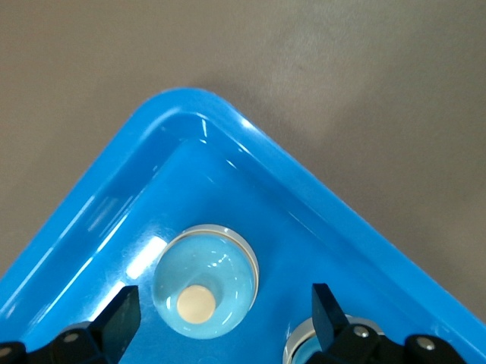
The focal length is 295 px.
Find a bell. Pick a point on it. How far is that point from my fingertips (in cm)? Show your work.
Where the fingertips would meet: at (225, 290), depth ≈ 16.4 cm
Bell: at (206, 284), depth ≈ 15.6 cm
Forward = object depth - fingertip depth = 15.6 - 16.4 = -0.8 cm
Right of the fingertips ≈ -0.9 cm
Down from the fingertips ≈ -0.6 cm
Straight-line distance = sqrt(forward^2 + right^2 + down^2) = sqrt((-0.8)^2 + (-0.9)^2 + (-0.6)^2) = 1.3 cm
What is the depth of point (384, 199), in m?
0.186
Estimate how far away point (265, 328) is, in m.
0.194
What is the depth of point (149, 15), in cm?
18.5
